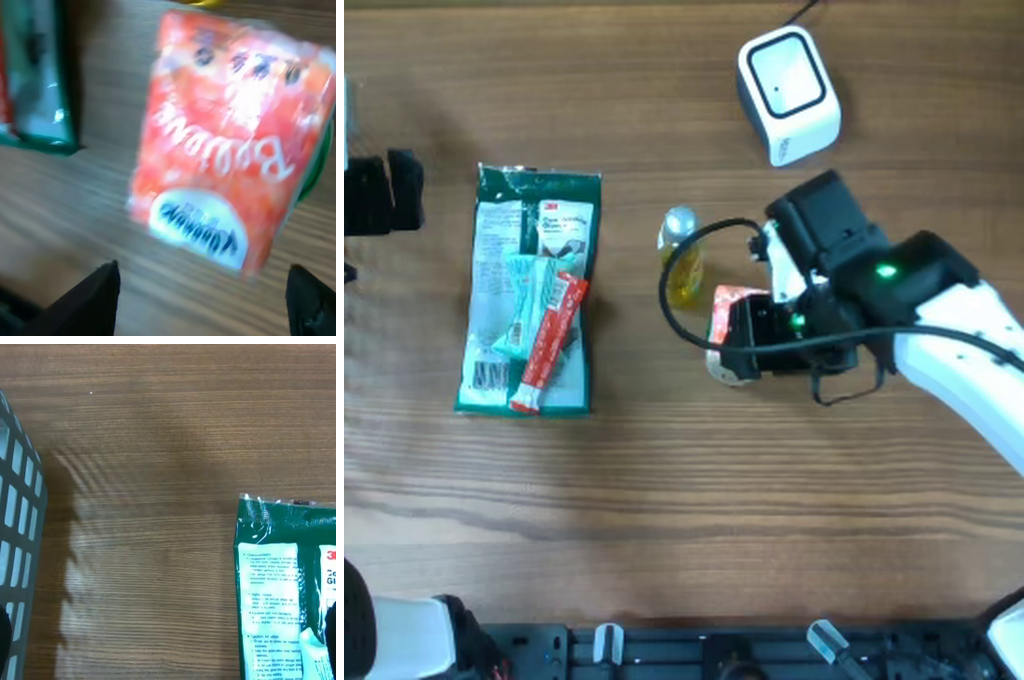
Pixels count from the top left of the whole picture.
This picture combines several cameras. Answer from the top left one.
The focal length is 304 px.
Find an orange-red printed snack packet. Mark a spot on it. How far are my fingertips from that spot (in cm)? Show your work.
Where the fingertips would meet: pixel (201, 278), depth ≈ 9.5 cm
Orange-red printed snack packet: pixel (232, 148), depth ≈ 8.6 cm
Forward = object depth - fingertip depth = 8.6 - 9.5 = -0.9 cm
Right of the fingertips ≈ 0.9 cm
Down from the fingertips ≈ -4.0 cm
Straight-line distance = √(forward² + right² + down²) = √((-0.9)² + 0.9² + (-4.0)²) = 4.2 cm
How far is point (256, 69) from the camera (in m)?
0.08
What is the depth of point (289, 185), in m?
0.09
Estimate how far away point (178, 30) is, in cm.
8.5
